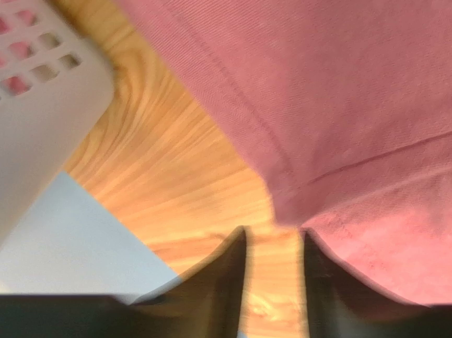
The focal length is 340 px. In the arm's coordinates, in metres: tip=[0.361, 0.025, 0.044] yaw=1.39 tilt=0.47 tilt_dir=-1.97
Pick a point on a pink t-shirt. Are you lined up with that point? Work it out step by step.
Pink t-shirt: pixel (409, 111)
Spot straight below the gripper: (302, 191)
Gap right in the picture ~ 0.037 m
Gap up in the picture ~ 0.055 m
Picture right, in the arm's axes = (cos(yaw), sin(yaw)) = (cos(1.39), sin(1.39)) = (0.180, 0.984)
Picture up, in the arm's axes = (-sin(yaw), cos(yaw)) = (-0.984, 0.180)
Move = gap right * picture right + gap up * picture up = 0.037 * (0.180, 0.984) + 0.055 * (-0.984, 0.180) = (-0.047, 0.046) m
Target = tip + move = (0.361, 0.025) + (-0.047, 0.046) = (0.314, 0.071) m
Distance to move = sqrt((-0.047)**2 + 0.046**2) = 0.066 m
Lined up (within 0.02 m)? 0.066 >= 0.02, so no
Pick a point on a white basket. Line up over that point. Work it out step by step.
White basket: pixel (24, 97)
Spot straight below the gripper: (302, 191)
Gap right in the picture ~ -0.089 m
Gap up in the picture ~ 0.057 m
Picture right, in the arm's axes = (cos(yaw), sin(yaw)) = (cos(1.39), sin(1.39)) = (0.180, 0.984)
Picture up, in the arm's axes = (-sin(yaw), cos(yaw)) = (-0.984, 0.180)
Move = gap right * picture right + gap up * picture up = -0.089 * (0.180, 0.984) + 0.057 * (-0.984, 0.180) = (-0.072, -0.077) m
Target = tip + move = (0.361, 0.025) + (-0.072, -0.077) = (0.289, -0.052) m
Distance to move = sqrt((-0.072)**2 + (-0.077)**2) = 0.105 m
Already lined up (within 0.02 m)? 0.105 >= 0.02, so no
